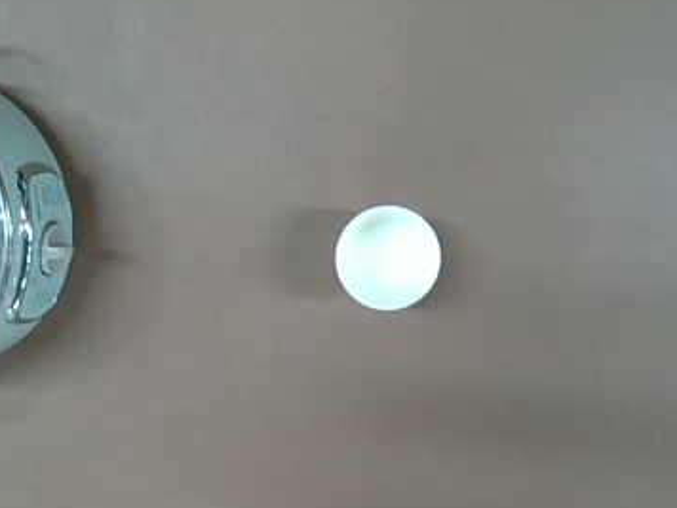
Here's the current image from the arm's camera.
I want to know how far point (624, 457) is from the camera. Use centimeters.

65.2

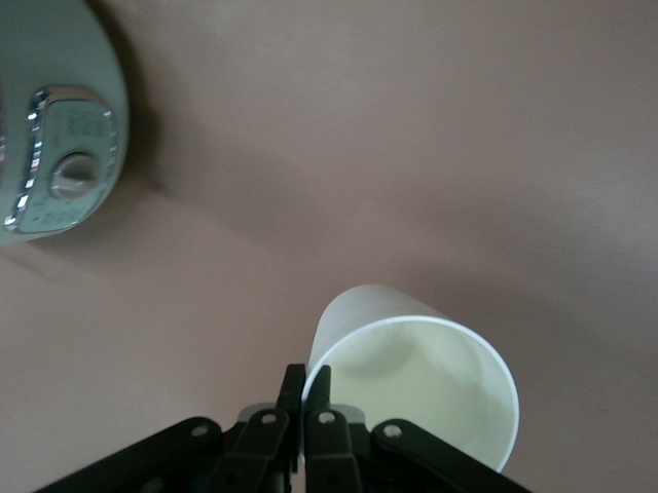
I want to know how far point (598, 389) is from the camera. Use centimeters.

35.7

